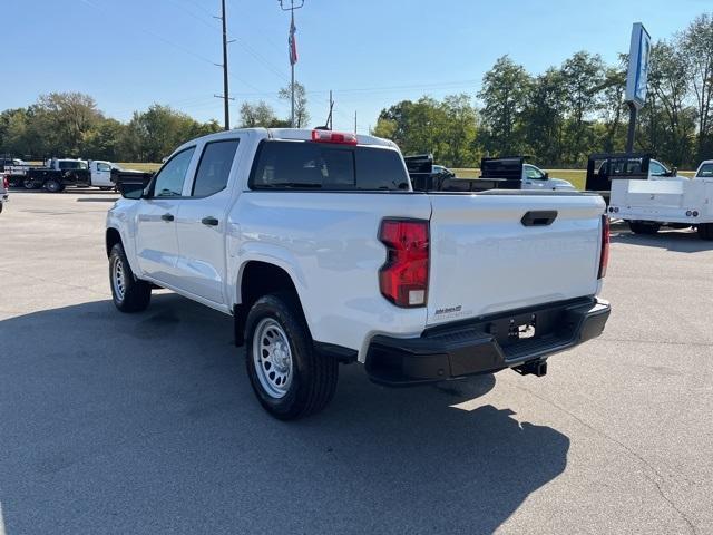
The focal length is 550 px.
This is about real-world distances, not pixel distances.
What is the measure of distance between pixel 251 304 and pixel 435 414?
1.61m

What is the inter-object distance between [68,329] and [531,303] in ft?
16.2

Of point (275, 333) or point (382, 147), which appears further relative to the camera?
point (382, 147)

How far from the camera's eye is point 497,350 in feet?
9.82

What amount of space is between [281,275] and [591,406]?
251 centimetres

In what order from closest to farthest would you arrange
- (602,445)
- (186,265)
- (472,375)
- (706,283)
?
1. (472,375)
2. (602,445)
3. (186,265)
4. (706,283)

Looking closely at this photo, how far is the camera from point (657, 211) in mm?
14242

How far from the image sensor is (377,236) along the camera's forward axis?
9.40 feet

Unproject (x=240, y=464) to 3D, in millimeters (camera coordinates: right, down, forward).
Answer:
(-689, 1164, 3229)

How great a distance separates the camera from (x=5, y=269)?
30.8 ft

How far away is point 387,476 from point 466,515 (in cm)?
54

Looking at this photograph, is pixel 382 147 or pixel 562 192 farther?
pixel 382 147

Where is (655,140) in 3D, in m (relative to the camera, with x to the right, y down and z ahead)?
(39.22, -16.58, 71.50)

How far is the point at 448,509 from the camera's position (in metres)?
2.79

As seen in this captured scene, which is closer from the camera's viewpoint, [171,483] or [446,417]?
[171,483]

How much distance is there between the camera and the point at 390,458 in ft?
10.9

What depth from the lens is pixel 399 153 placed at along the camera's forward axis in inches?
206

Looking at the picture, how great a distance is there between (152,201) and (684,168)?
2967 inches

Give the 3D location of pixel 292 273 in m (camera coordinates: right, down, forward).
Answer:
(-0.40, 0.04, 3.44)

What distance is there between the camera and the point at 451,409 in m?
4.03

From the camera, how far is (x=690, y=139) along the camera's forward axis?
69.6m

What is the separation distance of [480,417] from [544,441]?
19.5 inches

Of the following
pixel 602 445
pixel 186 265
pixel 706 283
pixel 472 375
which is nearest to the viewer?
pixel 472 375
